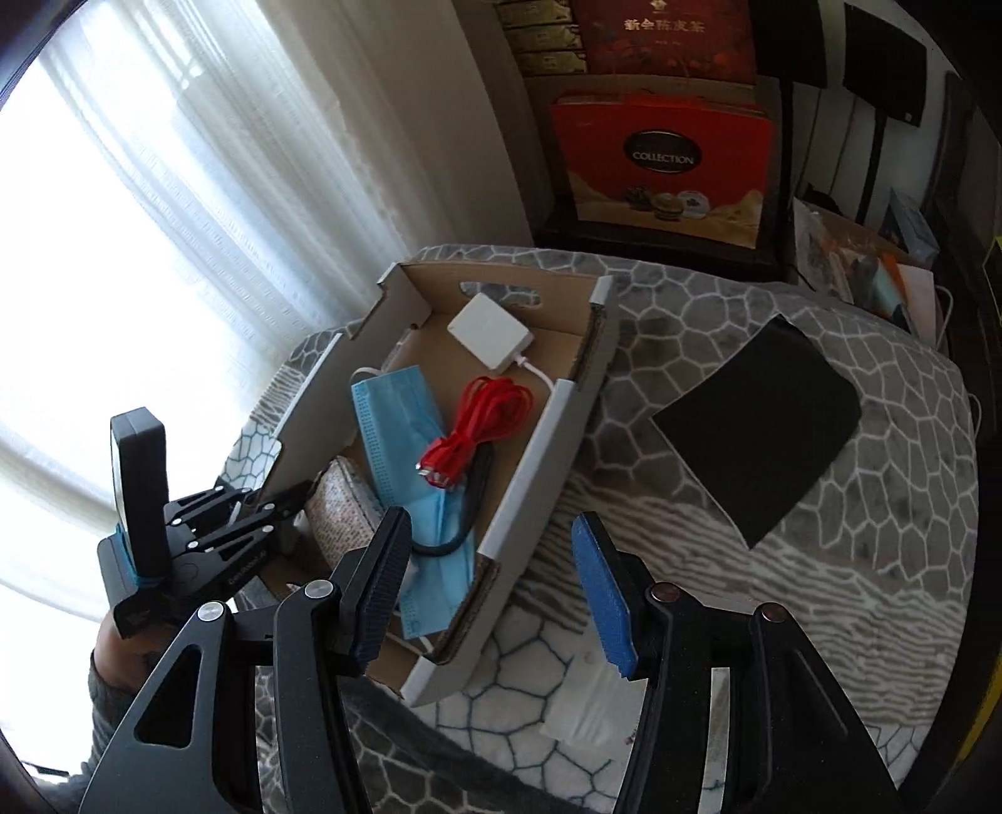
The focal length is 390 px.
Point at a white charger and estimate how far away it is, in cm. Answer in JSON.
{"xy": [489, 329], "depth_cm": 27.3}
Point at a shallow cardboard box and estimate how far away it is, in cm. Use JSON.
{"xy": [533, 464], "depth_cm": 17.1}
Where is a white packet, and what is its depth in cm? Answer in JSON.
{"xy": [589, 702], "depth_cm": 15.9}
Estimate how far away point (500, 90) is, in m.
0.47
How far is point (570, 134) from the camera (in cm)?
46.3
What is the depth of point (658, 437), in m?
0.22
